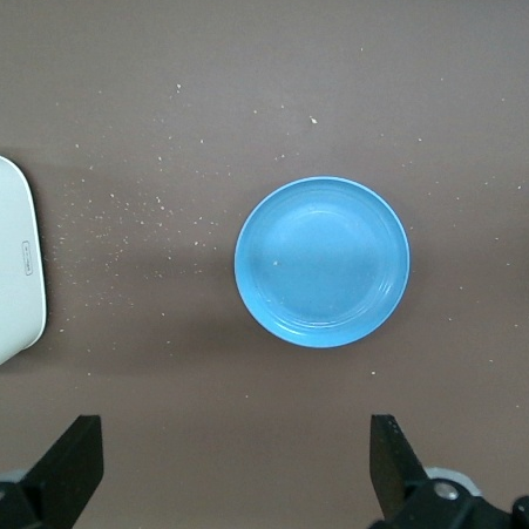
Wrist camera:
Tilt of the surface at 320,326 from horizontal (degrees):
24
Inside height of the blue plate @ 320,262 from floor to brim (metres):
0.017
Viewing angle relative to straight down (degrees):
12
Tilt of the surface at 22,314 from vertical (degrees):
0
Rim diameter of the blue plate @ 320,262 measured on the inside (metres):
0.185
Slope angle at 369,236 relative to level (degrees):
10
